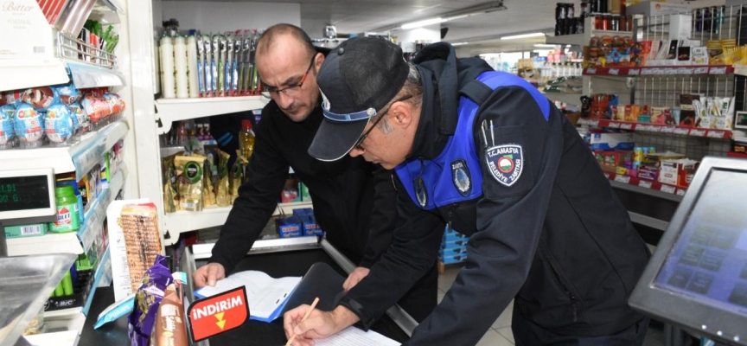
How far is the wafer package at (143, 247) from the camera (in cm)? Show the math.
Opposite edges: (124, 205), (136, 290)
True size ≈ 21.7 cm
Size in the image = √((136 − 124)² + (290 − 205)²) = 86 px
Focal length ≈ 580 px
Distance = focal length × true size / size in the image = 580 × 21.7 / 86 = 146.3 cm
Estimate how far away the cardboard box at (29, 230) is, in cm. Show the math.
Opposite edges: (4, 232), (48, 229)
True size ≈ 11.2 cm
Size in the image = √((48 − 4)² + (232 − 229)²) = 44 px
Distance = focal length × true size / size in the image = 580 × 11.2 / 44 = 147.6 cm
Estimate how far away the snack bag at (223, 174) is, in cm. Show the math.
Opposite edges: (223, 151), (222, 206)
True size ≈ 32.7 cm
Size in the image = √((223 − 222)² + (206 − 151)²) = 55 px
Distance = focal length × true size / size in the image = 580 × 32.7 / 55 = 344.8 cm
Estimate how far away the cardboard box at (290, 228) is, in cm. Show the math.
Opposite edges: (276, 226), (302, 226)
True size ≈ 14.1 cm
Size in the image = 302 − 276 = 26 px
Distance = focal length × true size / size in the image = 580 × 14.1 / 26 = 314.5 cm
